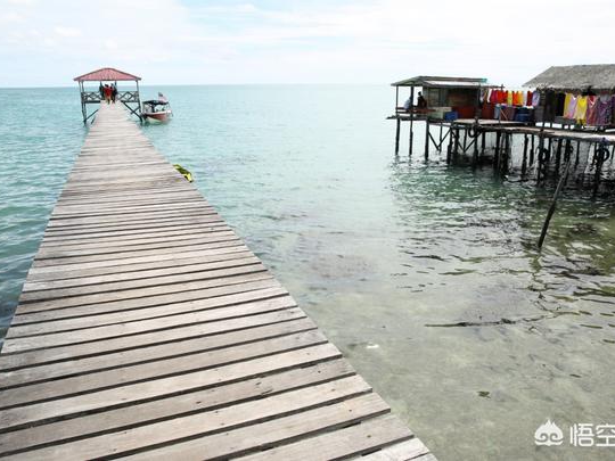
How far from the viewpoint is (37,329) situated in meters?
4.73

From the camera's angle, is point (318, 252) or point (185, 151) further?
point (185, 151)

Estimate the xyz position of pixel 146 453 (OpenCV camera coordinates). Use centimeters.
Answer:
(-104, 144, 314)

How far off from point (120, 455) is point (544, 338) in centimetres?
789

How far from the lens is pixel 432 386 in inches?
292

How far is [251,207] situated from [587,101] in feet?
52.9

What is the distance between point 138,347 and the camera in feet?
14.6

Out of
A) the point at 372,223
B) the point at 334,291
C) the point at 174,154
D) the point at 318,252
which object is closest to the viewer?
the point at 334,291

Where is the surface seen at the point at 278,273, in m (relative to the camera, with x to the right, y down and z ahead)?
(-0.72, 1.08, 12.06)

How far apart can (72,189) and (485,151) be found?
96.8 feet

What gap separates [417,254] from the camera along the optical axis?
13.4 meters

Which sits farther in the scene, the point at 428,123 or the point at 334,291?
the point at 428,123

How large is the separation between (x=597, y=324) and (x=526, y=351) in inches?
78.2

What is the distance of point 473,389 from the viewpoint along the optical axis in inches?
286

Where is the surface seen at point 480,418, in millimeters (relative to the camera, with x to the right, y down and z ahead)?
(2395, 2608, 6630)

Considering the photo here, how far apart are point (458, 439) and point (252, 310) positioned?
11.1 ft

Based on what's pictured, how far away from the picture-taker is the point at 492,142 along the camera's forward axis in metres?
37.6

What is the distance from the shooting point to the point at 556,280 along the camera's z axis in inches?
446

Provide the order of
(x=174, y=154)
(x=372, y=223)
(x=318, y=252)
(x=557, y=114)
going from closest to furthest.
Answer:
(x=318, y=252) → (x=372, y=223) → (x=557, y=114) → (x=174, y=154)

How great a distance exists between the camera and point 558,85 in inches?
995

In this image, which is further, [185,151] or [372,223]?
[185,151]

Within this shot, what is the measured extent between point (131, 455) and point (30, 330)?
2273 mm

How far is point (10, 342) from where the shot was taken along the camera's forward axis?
14.7ft
